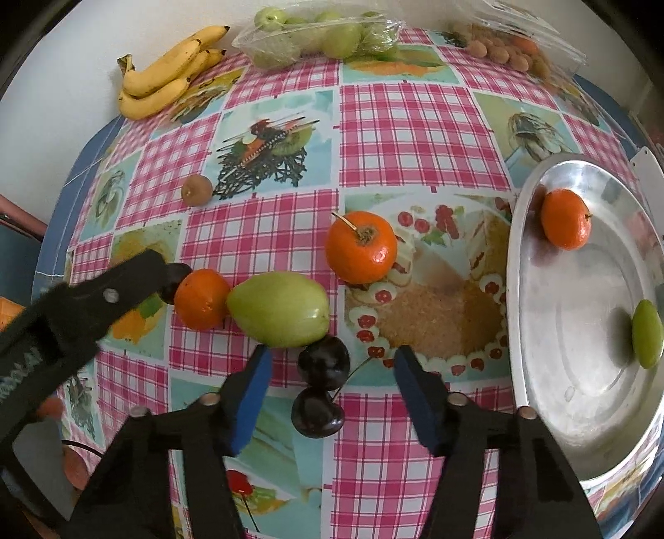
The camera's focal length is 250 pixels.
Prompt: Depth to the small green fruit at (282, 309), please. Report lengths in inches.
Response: Approx. 4.4 in

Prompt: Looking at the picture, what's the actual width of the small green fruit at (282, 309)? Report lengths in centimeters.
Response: Approx. 3.6 cm

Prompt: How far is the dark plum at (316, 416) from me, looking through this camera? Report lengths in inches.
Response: Approx. 4.4 in

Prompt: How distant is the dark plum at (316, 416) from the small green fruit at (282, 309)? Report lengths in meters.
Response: Approx. 0.055 m

